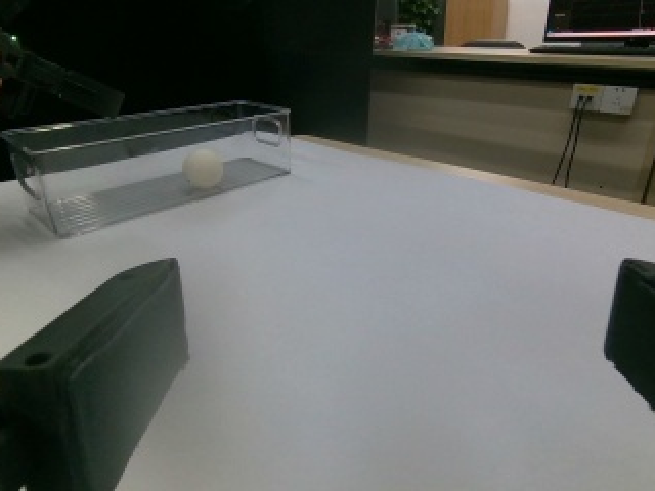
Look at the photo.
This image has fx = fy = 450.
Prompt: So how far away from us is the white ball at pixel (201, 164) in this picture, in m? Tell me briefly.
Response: The distance between the lens and the white ball at pixel (201, 164) is 0.428 metres.

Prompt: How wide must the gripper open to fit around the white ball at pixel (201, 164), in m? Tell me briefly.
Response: The width of the white ball at pixel (201, 164) is 0.038 metres.

